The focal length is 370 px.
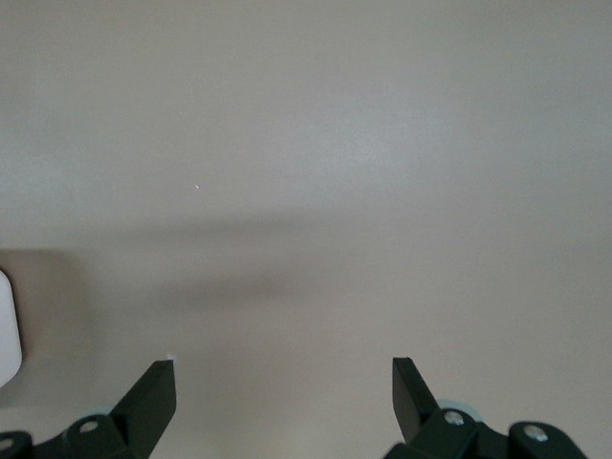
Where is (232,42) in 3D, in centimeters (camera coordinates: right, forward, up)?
(-10.8, 52.6, 27.0)

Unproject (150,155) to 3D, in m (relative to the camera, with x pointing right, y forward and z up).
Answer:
(-0.234, 0.547, 0.112)

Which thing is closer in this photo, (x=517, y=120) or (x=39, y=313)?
(x=517, y=120)

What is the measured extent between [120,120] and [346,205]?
35.5cm

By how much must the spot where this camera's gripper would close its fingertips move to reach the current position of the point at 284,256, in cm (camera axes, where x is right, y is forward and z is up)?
(-2.6, 40.5, 2.0)

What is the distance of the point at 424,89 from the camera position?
0.54m

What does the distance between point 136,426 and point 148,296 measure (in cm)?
50.0

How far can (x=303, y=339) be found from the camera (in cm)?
58.7

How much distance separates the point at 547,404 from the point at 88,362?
0.75 m

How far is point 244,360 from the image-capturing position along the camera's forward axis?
59.1cm

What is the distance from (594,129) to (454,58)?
0.23 meters

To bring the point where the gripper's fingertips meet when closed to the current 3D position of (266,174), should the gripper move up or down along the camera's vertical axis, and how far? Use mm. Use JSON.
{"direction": "up", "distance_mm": 144}

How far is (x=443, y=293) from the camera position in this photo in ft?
1.90

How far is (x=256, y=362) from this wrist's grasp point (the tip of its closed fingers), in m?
0.46

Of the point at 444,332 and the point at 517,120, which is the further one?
the point at 444,332

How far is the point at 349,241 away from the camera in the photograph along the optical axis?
0.57m

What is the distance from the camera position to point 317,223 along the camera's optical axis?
0.56 meters

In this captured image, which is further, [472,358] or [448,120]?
[472,358]

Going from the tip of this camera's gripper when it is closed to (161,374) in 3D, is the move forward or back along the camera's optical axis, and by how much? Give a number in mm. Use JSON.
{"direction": "back", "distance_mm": 27}

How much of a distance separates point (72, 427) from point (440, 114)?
55.8 centimetres

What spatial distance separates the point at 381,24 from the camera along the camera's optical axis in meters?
0.52

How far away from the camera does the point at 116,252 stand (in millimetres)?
566

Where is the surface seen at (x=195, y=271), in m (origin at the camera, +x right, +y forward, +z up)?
(-0.174, 0.571, -0.062)

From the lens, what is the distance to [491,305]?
0.58 meters

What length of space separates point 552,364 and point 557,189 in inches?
11.14
